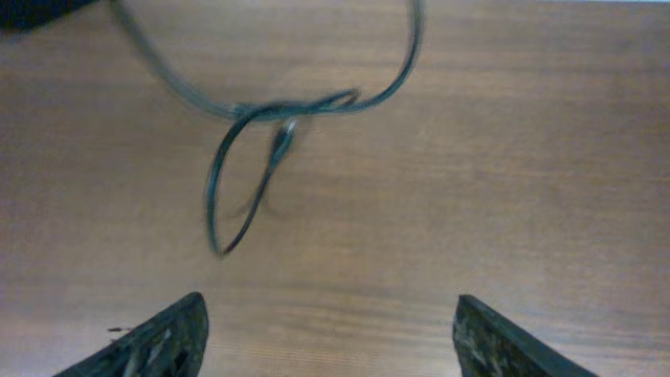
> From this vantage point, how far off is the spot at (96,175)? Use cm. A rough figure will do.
Somewhere near 39 cm.
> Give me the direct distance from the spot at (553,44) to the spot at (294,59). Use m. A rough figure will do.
roughly 0.32 m
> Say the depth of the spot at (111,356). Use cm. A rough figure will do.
Maybe 6 cm.
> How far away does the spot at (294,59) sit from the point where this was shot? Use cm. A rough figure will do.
Looks like 42 cm.
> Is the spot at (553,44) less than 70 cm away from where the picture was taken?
Yes
